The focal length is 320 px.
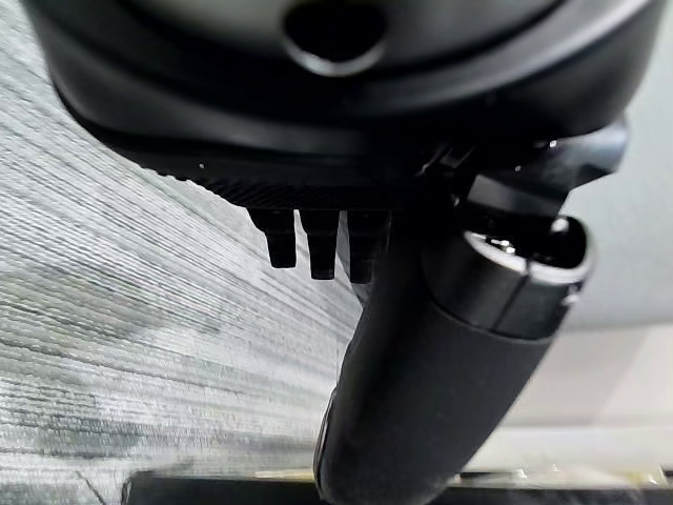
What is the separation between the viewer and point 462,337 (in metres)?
0.07

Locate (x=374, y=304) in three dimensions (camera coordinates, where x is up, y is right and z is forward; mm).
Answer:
(-10, 6, 81)

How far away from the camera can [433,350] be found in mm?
70

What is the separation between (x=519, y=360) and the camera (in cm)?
6.8

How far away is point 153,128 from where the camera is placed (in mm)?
52

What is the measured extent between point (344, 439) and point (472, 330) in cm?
5.9

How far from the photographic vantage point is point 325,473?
0.375 ft

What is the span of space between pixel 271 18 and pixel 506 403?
3.45 inches

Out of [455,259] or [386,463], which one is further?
[386,463]

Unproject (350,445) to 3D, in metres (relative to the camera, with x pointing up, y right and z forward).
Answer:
(-0.055, 0.000, 0.097)

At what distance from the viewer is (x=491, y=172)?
60 mm

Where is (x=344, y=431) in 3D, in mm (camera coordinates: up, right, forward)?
(-51, -2, 98)

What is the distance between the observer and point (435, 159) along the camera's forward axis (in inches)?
2.35

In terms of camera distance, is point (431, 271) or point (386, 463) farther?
point (386, 463)

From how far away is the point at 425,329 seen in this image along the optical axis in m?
0.07

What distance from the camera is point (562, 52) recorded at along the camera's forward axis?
0.140ft

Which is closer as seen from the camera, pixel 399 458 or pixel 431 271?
pixel 431 271

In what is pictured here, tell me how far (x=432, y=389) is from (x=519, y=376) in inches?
0.76

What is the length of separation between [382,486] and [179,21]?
0.12 meters

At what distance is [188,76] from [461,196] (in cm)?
5.1
